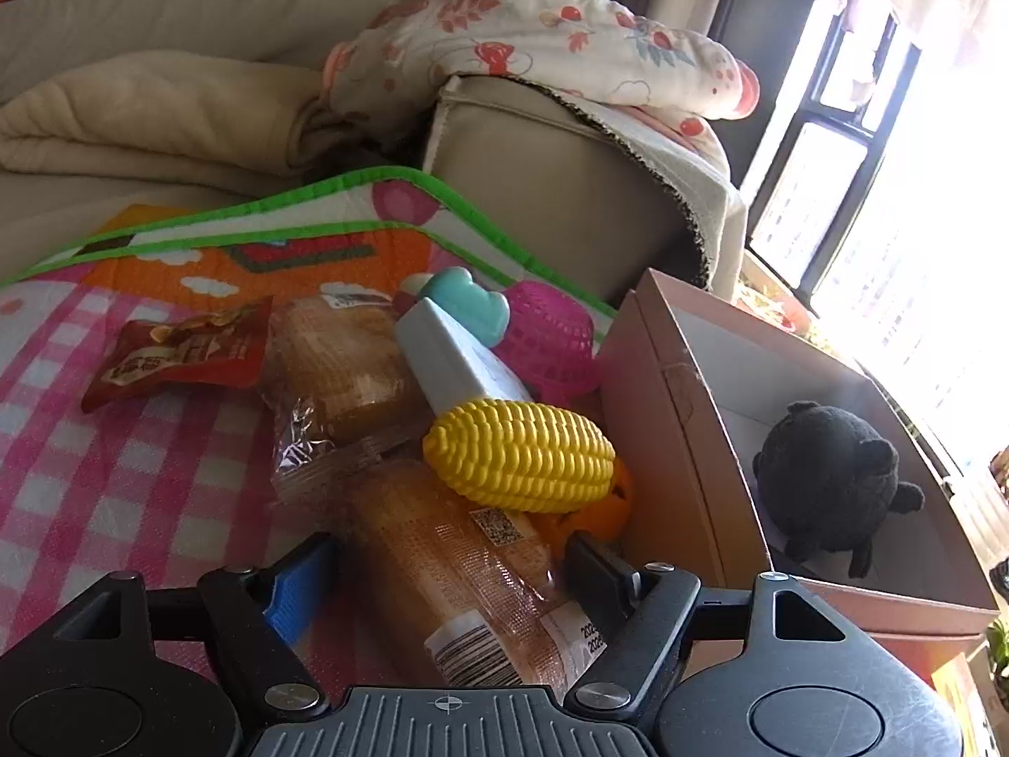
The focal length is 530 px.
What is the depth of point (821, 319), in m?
2.064
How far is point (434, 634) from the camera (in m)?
0.122
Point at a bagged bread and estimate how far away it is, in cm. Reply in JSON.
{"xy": [454, 578], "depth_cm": 13.1}
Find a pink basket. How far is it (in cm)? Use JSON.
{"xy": [548, 339], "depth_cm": 25.3}
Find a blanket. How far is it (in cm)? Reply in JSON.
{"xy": [172, 116], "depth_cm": 42.5}
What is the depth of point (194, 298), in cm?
24.0
